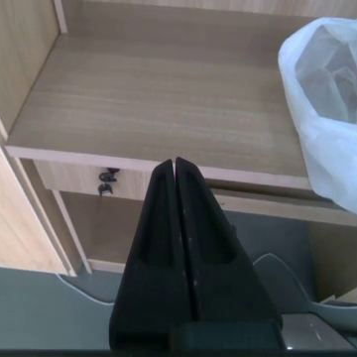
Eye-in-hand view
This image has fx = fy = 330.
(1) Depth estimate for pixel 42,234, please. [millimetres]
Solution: 793 mm
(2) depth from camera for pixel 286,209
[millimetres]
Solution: 642 mm
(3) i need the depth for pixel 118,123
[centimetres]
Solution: 56 cm
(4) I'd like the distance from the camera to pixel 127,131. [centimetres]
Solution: 56 cm
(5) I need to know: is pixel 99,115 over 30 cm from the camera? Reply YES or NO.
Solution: YES
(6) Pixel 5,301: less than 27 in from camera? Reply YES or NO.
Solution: NO
